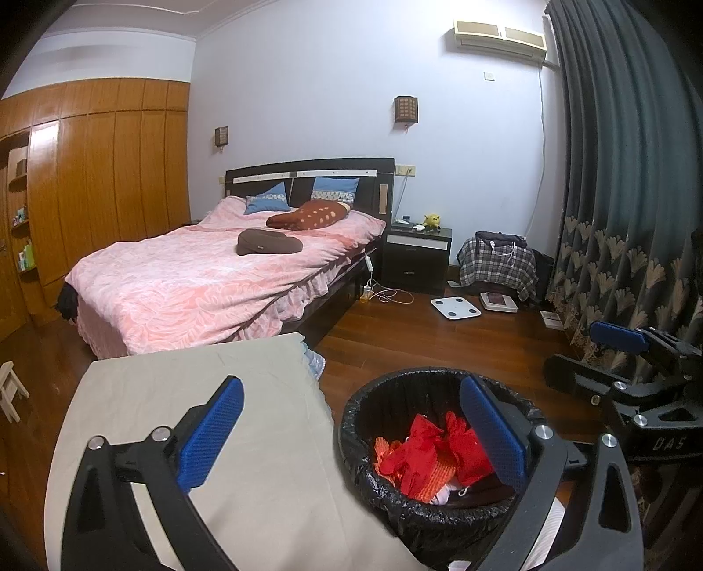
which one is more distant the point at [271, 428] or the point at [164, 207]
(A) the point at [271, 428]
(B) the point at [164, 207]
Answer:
(B) the point at [164, 207]
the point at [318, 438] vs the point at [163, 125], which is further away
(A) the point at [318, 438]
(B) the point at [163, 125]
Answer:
(B) the point at [163, 125]
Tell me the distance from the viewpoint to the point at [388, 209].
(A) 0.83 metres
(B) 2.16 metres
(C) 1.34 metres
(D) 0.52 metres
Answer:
(B) 2.16 metres
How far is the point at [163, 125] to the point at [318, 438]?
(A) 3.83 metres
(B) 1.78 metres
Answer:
(A) 3.83 metres
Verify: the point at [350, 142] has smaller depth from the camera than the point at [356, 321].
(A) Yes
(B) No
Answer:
(B) No
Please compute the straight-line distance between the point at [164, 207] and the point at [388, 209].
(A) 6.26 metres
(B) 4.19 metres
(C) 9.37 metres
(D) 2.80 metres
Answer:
(D) 2.80 metres
